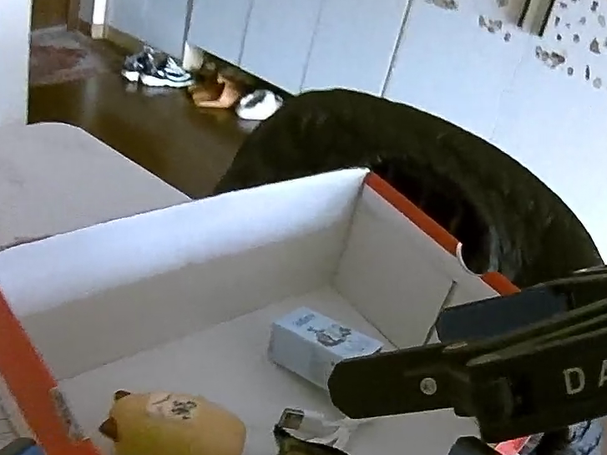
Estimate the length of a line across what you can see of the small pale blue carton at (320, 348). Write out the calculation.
Physical span ≈ 4.4 cm
Edges: (306, 381), (334, 320)
Span in pixels = √((334 − 306)² + (381 − 320)²) = 67 px
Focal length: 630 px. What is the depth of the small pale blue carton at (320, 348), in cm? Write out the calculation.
Distance = focal length × physical span ÷ span in pixels = 630 × 4.4 ÷ 67 = 41.4 cm
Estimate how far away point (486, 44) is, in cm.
172.6
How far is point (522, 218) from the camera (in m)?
0.664
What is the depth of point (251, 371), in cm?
42.1
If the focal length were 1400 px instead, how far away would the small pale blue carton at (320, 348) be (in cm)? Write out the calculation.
Distance = focal length × physical span ÷ span in pixels = 1400 × 4.4 ÷ 67 = 91.9 cm
